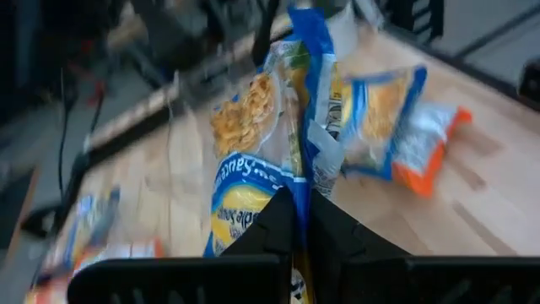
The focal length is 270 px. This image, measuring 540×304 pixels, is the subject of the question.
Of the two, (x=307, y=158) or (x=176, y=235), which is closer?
(x=307, y=158)

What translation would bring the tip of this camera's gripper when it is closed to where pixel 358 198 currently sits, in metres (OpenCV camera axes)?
(0.091, 0.034, 0.214)

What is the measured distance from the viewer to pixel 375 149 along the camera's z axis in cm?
27.3

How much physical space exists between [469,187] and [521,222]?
0.050 meters

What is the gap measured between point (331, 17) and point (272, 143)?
47.3cm

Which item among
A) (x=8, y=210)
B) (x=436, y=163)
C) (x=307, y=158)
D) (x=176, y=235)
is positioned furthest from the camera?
(x=8, y=210)

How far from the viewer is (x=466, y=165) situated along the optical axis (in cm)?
29.7

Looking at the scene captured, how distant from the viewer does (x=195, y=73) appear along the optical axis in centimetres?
58.3

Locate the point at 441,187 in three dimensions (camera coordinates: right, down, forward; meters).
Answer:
(0.182, 0.036, 0.292)

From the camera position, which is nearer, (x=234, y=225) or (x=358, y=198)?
(x=234, y=225)

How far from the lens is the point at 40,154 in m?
2.926

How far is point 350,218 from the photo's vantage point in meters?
0.078

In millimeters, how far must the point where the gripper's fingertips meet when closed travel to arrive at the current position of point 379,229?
219

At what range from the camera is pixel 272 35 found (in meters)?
0.620

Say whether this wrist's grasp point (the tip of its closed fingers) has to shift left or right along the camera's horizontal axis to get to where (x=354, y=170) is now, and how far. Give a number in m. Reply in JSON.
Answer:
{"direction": "right", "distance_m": 0.077}

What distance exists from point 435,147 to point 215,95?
46.7 centimetres

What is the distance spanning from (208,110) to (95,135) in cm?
36.4

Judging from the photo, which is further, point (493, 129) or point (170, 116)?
point (170, 116)

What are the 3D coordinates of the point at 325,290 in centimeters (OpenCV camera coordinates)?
(1.4, 3.7, 7.3)

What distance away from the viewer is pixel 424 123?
0.957 feet

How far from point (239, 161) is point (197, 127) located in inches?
18.93

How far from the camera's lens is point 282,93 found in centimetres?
11.1

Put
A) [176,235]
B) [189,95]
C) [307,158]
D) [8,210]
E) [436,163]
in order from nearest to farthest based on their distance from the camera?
[307,158], [436,163], [176,235], [189,95], [8,210]

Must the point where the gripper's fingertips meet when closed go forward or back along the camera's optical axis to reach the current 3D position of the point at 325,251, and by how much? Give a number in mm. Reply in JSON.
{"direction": "back", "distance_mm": 39}

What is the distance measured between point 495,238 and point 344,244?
264 millimetres

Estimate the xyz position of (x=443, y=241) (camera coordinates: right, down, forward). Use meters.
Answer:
(0.164, 0.084, 0.260)

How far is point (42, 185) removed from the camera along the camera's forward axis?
2430 millimetres
